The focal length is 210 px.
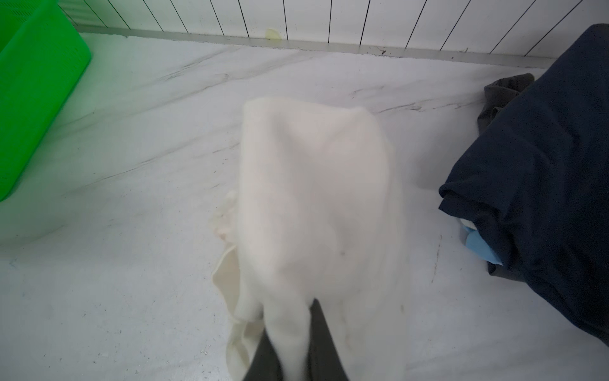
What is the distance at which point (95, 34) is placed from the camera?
1.431ft

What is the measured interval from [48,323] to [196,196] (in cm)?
24.2

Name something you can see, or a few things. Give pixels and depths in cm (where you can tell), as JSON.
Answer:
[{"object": "dark grey cloth", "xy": [501, 92], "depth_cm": 30.7}, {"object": "folded navy t-shirt", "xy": [543, 164], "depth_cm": 19.7}, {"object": "light-blue t-shirt", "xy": [478, 245]}]

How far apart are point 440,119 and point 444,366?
0.30 metres

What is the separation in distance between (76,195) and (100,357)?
0.22 m

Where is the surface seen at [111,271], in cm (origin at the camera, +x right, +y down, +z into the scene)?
(-25.6, 10.7, 29.6)

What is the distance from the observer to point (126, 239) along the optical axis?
0.31 metres

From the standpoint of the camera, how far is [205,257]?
0.29 metres

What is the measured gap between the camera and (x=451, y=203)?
0.23m

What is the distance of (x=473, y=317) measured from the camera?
0.25 meters

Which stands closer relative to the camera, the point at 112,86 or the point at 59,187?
the point at 59,187

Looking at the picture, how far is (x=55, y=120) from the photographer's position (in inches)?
14.98

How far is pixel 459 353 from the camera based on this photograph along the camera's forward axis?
9.36 inches

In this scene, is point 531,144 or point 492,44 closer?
point 531,144

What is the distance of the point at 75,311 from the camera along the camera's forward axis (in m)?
0.28

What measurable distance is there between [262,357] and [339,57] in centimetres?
40.8

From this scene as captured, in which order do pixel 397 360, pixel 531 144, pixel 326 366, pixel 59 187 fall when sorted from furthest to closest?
pixel 59 187, pixel 397 360, pixel 531 144, pixel 326 366

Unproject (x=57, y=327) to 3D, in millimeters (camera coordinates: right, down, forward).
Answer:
(-315, 172, 281)
